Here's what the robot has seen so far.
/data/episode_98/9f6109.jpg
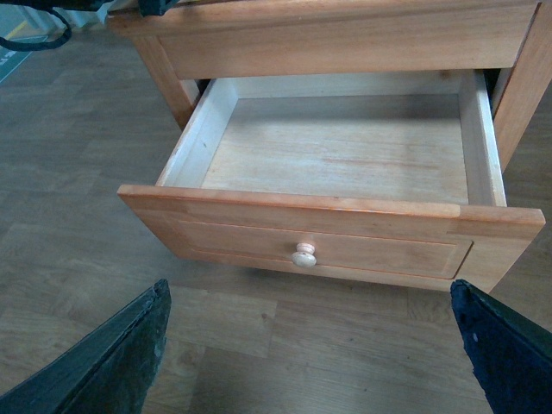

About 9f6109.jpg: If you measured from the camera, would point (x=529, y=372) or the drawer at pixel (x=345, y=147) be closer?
point (x=529, y=372)
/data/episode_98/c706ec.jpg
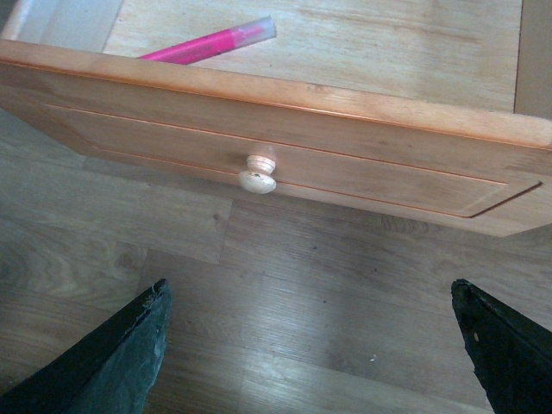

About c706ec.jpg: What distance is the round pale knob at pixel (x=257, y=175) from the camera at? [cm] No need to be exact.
around 20 cm
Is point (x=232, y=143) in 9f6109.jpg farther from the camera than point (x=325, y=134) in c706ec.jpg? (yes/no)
yes
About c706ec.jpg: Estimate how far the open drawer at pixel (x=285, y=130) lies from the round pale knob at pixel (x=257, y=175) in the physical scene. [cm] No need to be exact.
around 4 cm
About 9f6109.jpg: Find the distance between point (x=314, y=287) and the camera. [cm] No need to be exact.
around 67 cm
